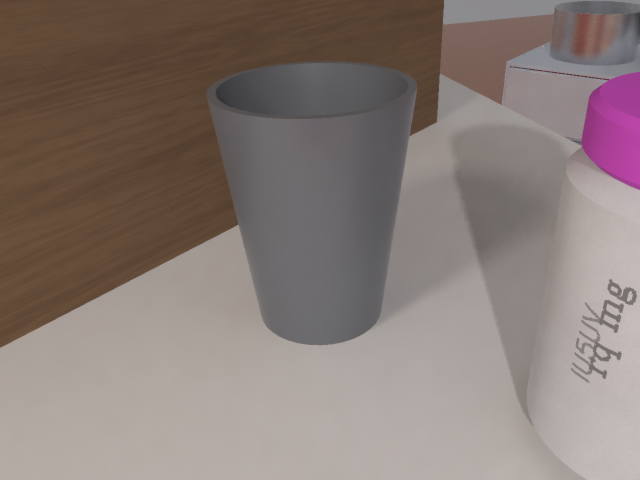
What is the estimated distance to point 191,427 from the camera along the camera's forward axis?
19.7cm

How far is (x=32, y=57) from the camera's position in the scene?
0.214 m

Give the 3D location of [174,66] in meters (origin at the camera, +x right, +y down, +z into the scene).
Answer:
(-0.062, -0.074, 0.260)

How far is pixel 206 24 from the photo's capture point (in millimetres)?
267

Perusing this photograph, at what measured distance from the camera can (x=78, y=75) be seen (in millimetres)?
229

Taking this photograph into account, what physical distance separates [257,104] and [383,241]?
2.83 inches

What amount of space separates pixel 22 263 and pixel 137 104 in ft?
0.254

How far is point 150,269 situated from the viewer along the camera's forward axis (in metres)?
0.283

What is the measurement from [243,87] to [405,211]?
0.130m

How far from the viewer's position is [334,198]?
0.636 ft

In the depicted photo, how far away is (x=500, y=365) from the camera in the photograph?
0.715 feet

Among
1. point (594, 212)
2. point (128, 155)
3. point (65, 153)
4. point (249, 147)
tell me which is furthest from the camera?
point (128, 155)

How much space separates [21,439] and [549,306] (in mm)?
167

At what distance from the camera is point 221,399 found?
0.208 meters

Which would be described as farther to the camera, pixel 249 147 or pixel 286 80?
pixel 286 80

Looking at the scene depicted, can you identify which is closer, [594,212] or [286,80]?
[594,212]

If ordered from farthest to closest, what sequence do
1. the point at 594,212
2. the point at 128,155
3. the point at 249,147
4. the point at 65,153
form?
the point at 128,155 → the point at 65,153 → the point at 249,147 → the point at 594,212

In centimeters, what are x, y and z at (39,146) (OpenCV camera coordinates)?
(-10.3, -3.4, 22.5)

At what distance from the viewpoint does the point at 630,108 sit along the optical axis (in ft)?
0.446

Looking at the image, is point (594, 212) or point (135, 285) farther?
point (135, 285)

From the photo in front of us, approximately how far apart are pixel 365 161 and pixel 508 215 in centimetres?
15.3

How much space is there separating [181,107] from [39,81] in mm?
64

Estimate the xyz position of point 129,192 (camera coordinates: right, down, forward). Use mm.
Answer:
(-81, -20, 262)
